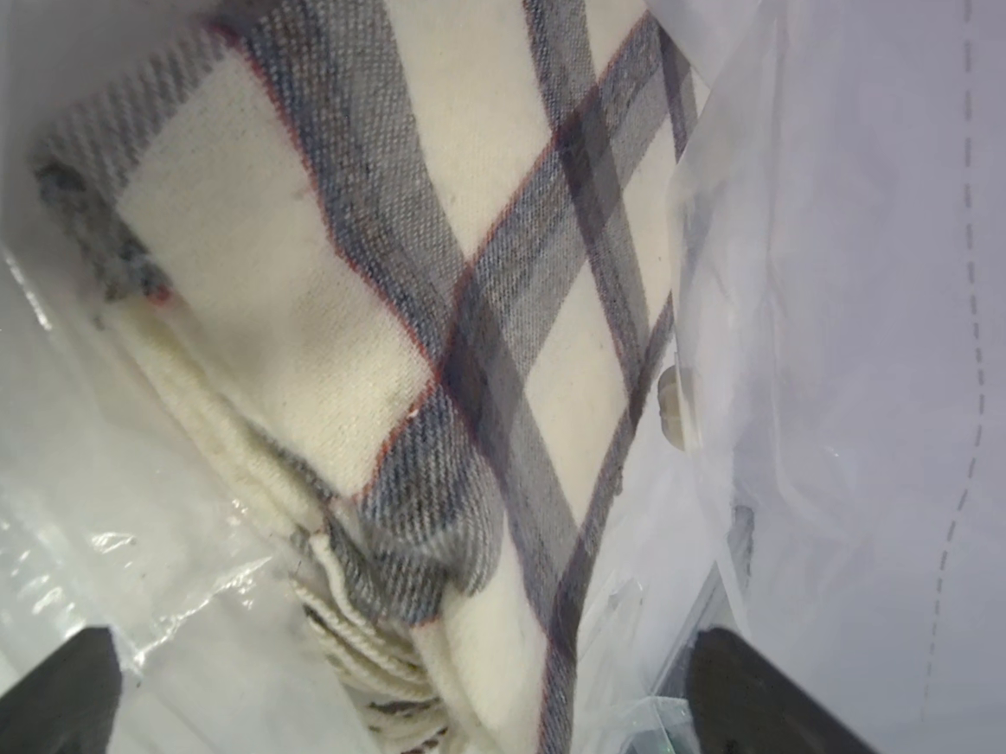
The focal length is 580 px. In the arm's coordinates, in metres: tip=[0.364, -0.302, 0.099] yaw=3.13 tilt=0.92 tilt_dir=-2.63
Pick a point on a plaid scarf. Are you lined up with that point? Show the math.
Plaid scarf: at (359, 196)
Going straight down, the gripper lands at: (184, 530)
Offset right in the image ≈ 0.021 m
Offset up in the image ≈ 0.076 m
Image right, in the arm's axes = (cos(yaw), sin(yaw)) = (cos(3.13), sin(3.13)) = (-1.000, 0.012)
Image up, in the arm's axes = (-sin(yaw), cos(yaw)) = (-0.012, -1.000)
Move = offset right × image right + offset up × image up = 0.021 × (-1.000, 0.012) + 0.076 × (-0.012, -1.000) = (-0.022, -0.076) m
New position = tip + move = (0.364, -0.302) + (-0.022, -0.076) = (0.342, -0.378) m
Distance to move = √((-0.022)² + (-0.076)²) = 0.079 m
Lined up (within 0.02 m)? 0.079 ≥ 0.02, so no
